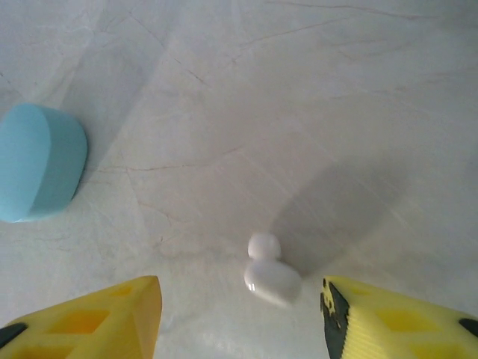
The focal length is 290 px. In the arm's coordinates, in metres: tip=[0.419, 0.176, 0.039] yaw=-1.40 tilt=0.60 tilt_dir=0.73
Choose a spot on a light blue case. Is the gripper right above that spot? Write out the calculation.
Light blue case: pixel (43, 146)
Going straight down, the gripper lands at: (257, 275)
Gap right in the image ≈ -0.093 m
Gap up in the image ≈ 0.053 m
Image right, in the arm's axes = (cos(yaw), sin(yaw)) = (cos(-1.40), sin(-1.40)) = (0.170, -0.985)
Image up, in the arm's axes = (-sin(yaw), cos(yaw)) = (0.985, 0.170)
Move = gap right × image right + gap up × image up = -0.093 × (0.170, -0.985) + 0.053 × (0.985, 0.170) = (0.036, 0.101) m
Target = tip + move = (0.419, 0.176) + (0.036, 0.101) = (0.455, 0.277) m
Distance to move = √(0.036² + 0.101²) = 0.107 m
Lined up (within 0.02 m)? 0.107 ≥ 0.02, so no
